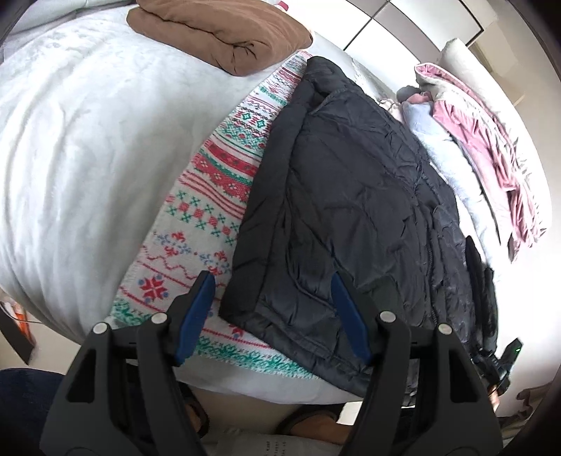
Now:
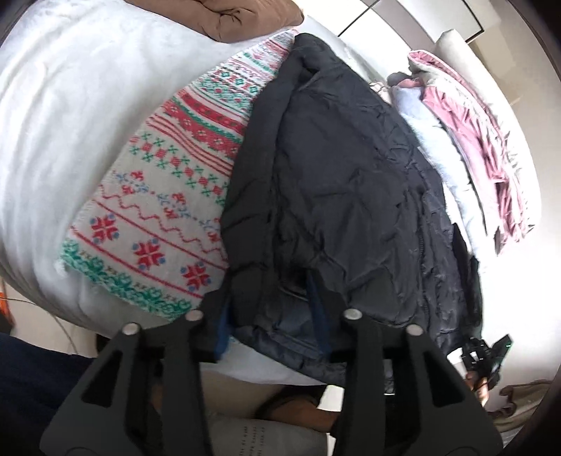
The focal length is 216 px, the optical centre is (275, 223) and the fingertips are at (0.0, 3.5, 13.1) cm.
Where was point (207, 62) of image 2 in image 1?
[227, 103]
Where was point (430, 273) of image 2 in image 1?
[440, 285]
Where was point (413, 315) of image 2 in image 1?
[421, 324]
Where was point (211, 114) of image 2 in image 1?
[239, 164]
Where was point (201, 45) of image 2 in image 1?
[218, 82]
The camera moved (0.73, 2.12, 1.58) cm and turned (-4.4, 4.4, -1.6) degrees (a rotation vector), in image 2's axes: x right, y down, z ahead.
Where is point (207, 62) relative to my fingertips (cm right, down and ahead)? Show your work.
Same point in image 1: (227, 103)
Lens distortion: too large to triangulate
Depth: about 16.8 cm
Right of the camera: about -6.9 cm
Down from the camera: about -16.6 cm
From the fingertips = (right, down, depth) - fingertips = (-6.9, -16.6, 16.8) - (0.0, 3.5, 13.1) = (-6.9, -20.1, 3.7) cm
Between the fingers? no
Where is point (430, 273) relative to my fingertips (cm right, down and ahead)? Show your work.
Same point in image 1: (440, 285)
Lens distortion: too large to triangulate
Depth: about 24.3 cm
Right of the camera: about 22.1 cm
Down from the camera: about 7.0 cm
From the fingertips = (right, down, depth) - fingertips = (22.1, 7.0, 24.3) - (0.0, 3.5, 13.1) = (22.1, 3.5, 11.2) cm
Between the fingers? no
